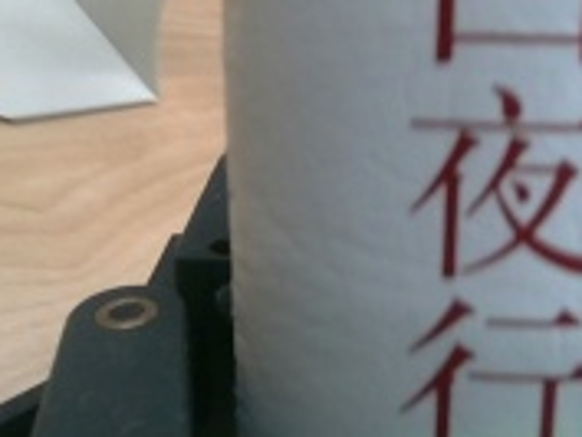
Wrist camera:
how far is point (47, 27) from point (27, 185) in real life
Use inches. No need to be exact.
4 in.

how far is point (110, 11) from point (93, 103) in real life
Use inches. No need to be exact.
2 in.

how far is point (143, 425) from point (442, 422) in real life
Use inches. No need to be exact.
1 in.

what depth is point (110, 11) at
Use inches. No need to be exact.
13 in.

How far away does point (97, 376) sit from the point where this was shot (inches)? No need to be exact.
3 in.

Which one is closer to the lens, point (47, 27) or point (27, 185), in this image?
Point (27, 185).

